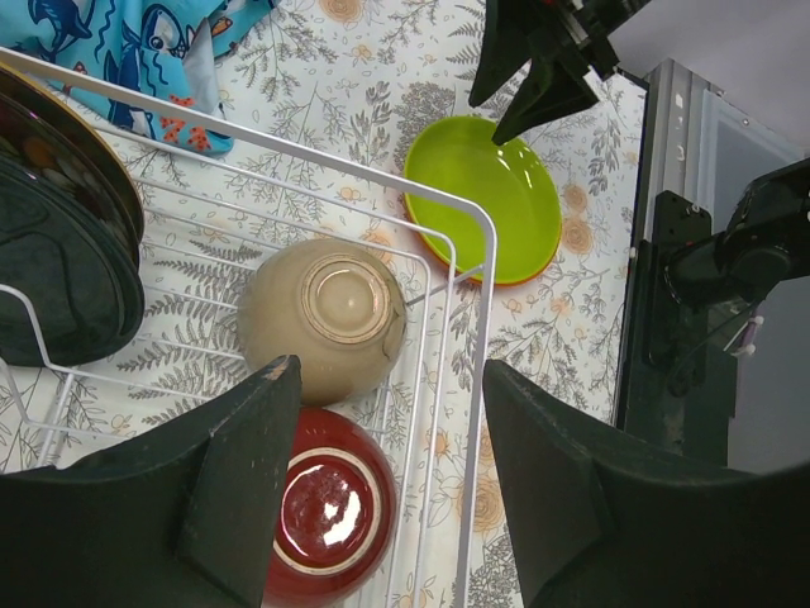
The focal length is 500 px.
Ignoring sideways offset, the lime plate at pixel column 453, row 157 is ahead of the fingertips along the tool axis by 0.30 meters.
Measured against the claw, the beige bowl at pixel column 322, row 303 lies left.
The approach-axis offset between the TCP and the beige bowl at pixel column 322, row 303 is 0.10 meters.
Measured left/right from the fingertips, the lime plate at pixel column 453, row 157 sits 0.05 meters to the right.
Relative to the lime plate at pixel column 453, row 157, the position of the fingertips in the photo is lower.
